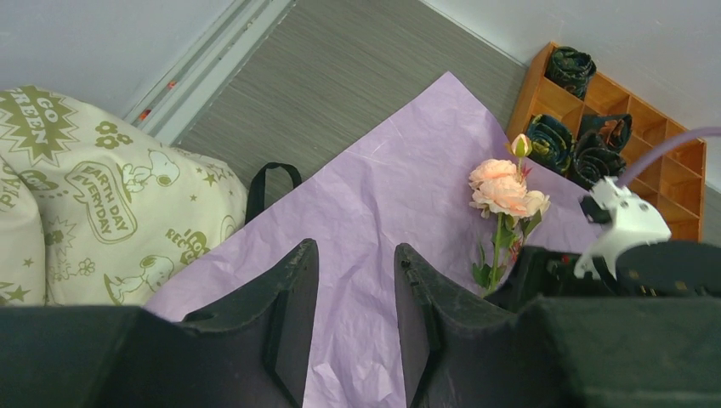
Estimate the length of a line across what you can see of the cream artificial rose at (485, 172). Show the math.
True size ≈ 6.2 cm
Endpoints: (469, 178), (513, 163)
Size in the image = √((513 - 469)² + (178 - 163)²) = 46 px
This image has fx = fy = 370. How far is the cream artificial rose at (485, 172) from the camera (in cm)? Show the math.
Depth = focal length · true size / size in the image = 370 · 6.2 / 46 = 49.9 cm
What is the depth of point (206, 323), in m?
0.068
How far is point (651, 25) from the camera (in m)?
0.541
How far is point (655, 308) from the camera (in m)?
0.034
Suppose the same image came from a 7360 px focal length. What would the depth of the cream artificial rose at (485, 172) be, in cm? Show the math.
Depth = focal length · true size / size in the image = 7360 · 6.2 / 46 = 992.0 cm
